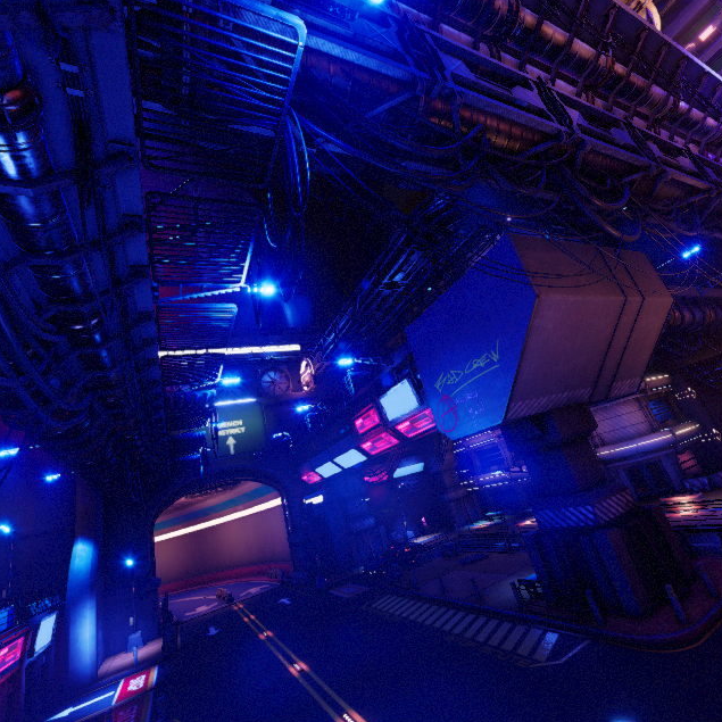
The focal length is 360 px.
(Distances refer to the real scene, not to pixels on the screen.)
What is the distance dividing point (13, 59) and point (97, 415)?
1198cm

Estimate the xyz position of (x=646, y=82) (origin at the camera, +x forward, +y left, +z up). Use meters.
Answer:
(14.05, -11.05, 10.79)

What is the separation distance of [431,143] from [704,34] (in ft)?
146

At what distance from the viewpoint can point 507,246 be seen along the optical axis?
13.2m

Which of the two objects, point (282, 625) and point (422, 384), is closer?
point (422, 384)

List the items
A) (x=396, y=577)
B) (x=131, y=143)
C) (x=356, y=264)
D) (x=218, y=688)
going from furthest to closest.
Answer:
(x=356, y=264) > (x=396, y=577) > (x=218, y=688) > (x=131, y=143)

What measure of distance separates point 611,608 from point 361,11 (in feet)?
65.4

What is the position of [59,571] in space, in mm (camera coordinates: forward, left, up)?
(27678, 22861, -15953)

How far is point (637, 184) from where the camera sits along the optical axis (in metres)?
13.7

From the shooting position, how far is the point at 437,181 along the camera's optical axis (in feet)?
26.0

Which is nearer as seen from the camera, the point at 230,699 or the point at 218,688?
the point at 230,699

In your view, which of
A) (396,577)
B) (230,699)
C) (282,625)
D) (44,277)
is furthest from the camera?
(396,577)

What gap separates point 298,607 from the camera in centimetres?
2670

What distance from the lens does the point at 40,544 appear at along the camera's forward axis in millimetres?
27254

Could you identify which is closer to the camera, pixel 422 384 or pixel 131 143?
pixel 131 143

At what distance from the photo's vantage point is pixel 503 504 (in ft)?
135

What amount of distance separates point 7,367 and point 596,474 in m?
19.0

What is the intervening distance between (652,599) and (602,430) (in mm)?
20889

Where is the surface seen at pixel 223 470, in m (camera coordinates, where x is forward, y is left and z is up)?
(36.98, 13.96, -11.07)

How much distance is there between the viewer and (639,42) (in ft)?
42.0

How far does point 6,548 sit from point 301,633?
22810 millimetres

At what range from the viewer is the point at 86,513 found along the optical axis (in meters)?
27.0

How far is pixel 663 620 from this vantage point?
11835 millimetres
